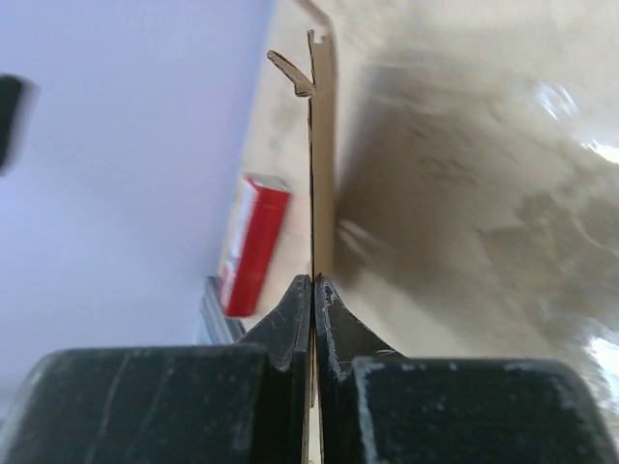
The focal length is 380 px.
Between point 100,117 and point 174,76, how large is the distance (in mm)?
124

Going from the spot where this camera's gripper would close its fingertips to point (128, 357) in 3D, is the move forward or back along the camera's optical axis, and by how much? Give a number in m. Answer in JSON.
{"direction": "back", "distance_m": 0.116}

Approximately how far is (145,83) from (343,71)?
349 mm

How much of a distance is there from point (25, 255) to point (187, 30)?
0.426 m

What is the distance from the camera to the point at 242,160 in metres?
0.623

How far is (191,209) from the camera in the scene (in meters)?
0.663

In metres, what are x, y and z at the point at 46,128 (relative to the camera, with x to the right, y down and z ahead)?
(-0.383, -0.156, 0.533)

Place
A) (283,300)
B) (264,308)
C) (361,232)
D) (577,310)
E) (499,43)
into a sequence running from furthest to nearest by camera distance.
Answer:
1. (264,308)
2. (361,232)
3. (499,43)
4. (577,310)
5. (283,300)

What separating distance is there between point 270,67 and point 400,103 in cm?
32.8

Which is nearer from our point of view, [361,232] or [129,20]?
[361,232]

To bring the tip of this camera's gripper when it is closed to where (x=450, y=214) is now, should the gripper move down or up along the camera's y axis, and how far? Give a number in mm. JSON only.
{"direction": "up", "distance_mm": 33}

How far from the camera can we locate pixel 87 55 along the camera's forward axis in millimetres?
521

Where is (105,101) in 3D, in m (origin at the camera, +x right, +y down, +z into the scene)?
(-0.309, -0.199, 0.550)

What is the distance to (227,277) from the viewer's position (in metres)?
0.492

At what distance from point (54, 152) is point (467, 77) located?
0.570m

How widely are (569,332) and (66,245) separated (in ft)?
2.211

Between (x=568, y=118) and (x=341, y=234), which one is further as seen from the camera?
(x=341, y=234)

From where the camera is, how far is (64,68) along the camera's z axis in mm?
515

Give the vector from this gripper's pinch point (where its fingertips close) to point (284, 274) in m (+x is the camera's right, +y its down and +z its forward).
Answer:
(-0.036, 0.024, 0.294)

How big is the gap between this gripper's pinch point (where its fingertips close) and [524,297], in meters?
0.116

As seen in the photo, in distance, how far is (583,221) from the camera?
171 millimetres

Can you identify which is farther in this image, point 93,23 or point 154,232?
point 154,232

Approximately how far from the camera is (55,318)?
644 mm

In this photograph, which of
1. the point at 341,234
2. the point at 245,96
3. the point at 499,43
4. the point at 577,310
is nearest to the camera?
the point at 577,310

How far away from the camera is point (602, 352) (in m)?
0.161

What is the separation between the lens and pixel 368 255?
0.309m

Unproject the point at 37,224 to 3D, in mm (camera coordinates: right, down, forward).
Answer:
(-428, -20, 575)
